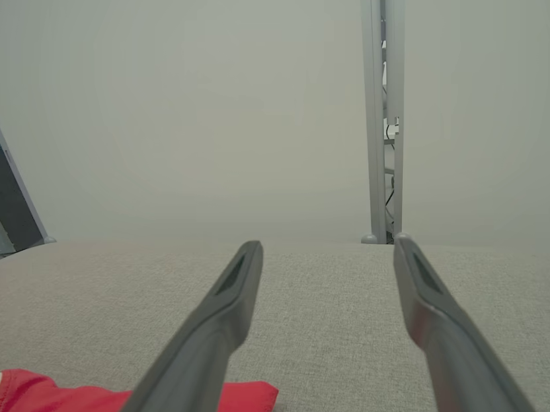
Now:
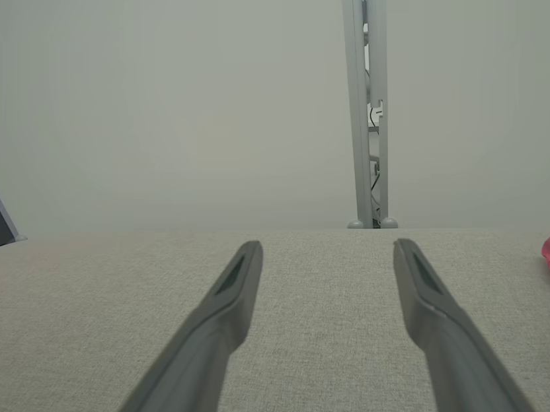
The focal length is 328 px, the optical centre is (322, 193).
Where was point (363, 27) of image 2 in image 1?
[382, 44]
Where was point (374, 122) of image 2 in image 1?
[390, 135]
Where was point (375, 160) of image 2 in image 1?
[391, 173]
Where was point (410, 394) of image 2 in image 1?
[409, 411]
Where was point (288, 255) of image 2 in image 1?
[300, 268]
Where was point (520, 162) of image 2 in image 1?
[537, 180]
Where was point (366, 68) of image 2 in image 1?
[383, 84]
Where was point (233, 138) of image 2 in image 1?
[252, 150]
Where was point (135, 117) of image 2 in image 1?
[160, 128]
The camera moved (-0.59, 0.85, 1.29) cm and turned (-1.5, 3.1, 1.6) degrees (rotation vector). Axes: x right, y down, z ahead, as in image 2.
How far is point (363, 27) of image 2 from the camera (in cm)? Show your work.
Same point in image 1: (382, 44)
Lens distortion: small
Without the rotation = (382, 44) rotated by (1.5, -3.1, -1.6) degrees = (360, 33)
Parallax in y = 33 − 27 = 6 px, too small to triangulate
Depth by eye ≈ 62.4 cm
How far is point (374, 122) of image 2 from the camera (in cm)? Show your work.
Same point in image 1: (390, 135)
Lens distortion: small
Without the rotation = (390, 135) rotated by (1.5, -3.1, -1.6) degrees = (370, 125)
Parallax in x = 370 − 374 = -4 px, too small to triangulate
Depth by eye ≈ 68.0 cm
